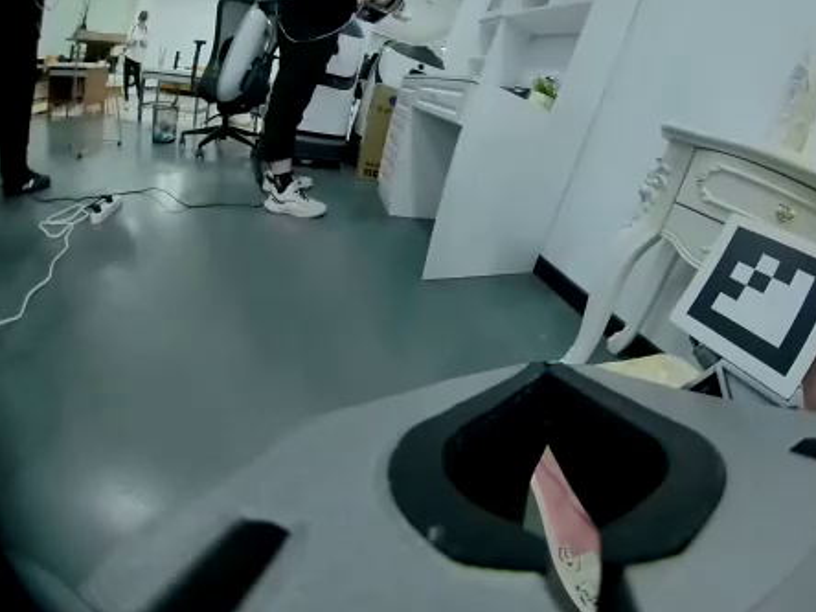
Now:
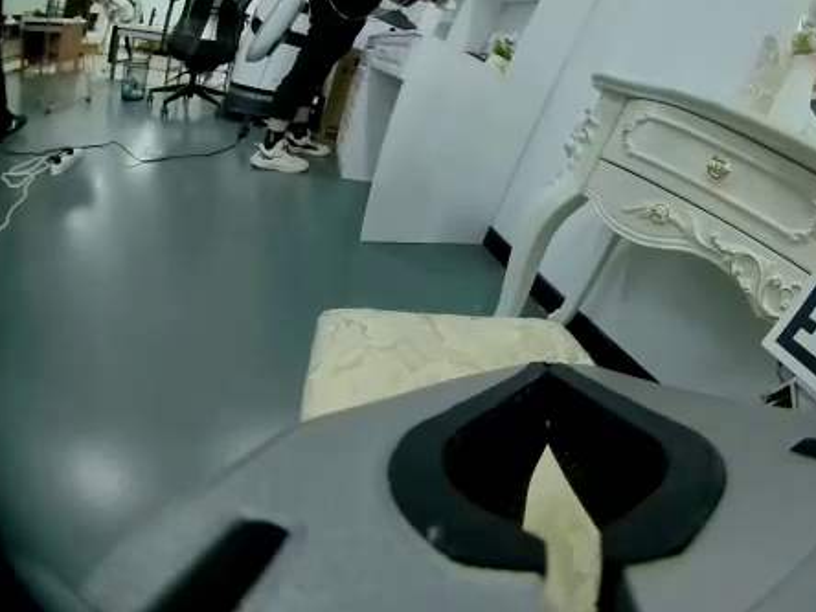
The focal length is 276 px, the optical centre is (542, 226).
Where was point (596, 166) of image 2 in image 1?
[671, 209]
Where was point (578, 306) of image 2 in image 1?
[637, 330]
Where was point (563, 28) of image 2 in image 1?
[600, 63]
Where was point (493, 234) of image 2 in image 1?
[544, 263]
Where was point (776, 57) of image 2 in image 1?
[807, 86]
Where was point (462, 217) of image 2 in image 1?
[515, 249]
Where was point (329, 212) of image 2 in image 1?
[386, 251]
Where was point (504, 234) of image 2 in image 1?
[558, 265]
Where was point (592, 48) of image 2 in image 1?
[629, 81]
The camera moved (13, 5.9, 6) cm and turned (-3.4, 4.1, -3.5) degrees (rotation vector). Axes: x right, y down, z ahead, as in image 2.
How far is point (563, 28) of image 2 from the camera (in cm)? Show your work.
Match in image 1: (600, 63)
Lens distortion: too large to triangulate
Depth by eye ≈ 98.3 cm
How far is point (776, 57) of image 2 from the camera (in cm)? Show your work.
Match in image 1: (807, 86)
Lens distortion: too large to triangulate
Depth by eye ≈ 55.9 cm
